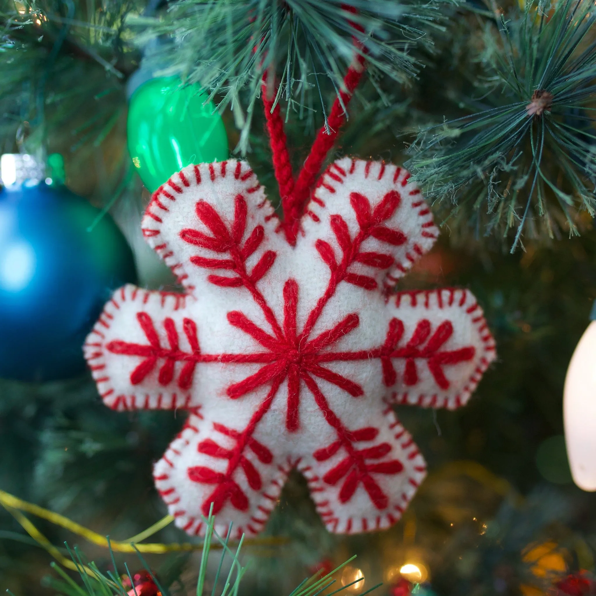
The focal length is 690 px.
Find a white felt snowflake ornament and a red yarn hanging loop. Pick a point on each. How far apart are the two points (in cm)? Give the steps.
White felt snowflake ornament: at (288, 345), depth: about 17.6 cm
Red yarn hanging loop: at (317, 149), depth: about 17.7 cm
Gap across the image: about 5.1 cm
Depth gap = 17.7 - 17.6 = 0.1 cm
Total distance = sqrt(gap across the image^2 + depth gap^2) = sqrt(5.1^2 + 0.1^2) = 5.1 cm
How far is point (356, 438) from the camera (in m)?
0.185
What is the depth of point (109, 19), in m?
0.188
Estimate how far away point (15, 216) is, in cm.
18.3
